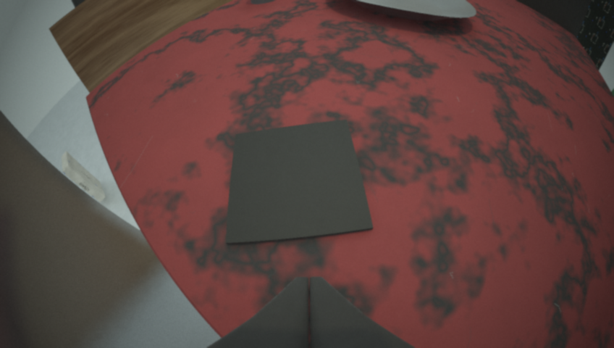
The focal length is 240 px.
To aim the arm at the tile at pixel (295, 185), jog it 0.6 cm to the left and 3.3 cm up.
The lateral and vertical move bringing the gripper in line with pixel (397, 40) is 8.8 cm to the right and 15.5 cm up.
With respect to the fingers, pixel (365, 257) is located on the right.
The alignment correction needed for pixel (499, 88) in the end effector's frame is 16.9 cm to the right and 10.7 cm up.
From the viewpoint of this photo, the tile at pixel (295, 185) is 11.8 cm away.
